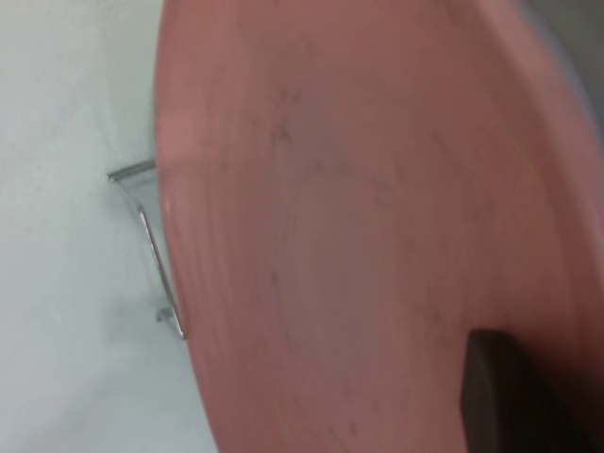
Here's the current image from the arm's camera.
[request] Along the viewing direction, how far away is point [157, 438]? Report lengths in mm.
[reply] 351 millimetres or so.
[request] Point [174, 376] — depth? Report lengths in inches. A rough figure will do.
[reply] I'd estimate 14 inches.
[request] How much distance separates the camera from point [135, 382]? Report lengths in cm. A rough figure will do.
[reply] That's 34 centimetres.
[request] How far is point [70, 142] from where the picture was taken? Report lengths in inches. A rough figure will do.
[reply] Approximately 13 inches.
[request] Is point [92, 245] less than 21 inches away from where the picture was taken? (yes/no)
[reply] Yes
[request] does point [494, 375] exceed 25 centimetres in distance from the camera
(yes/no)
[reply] No
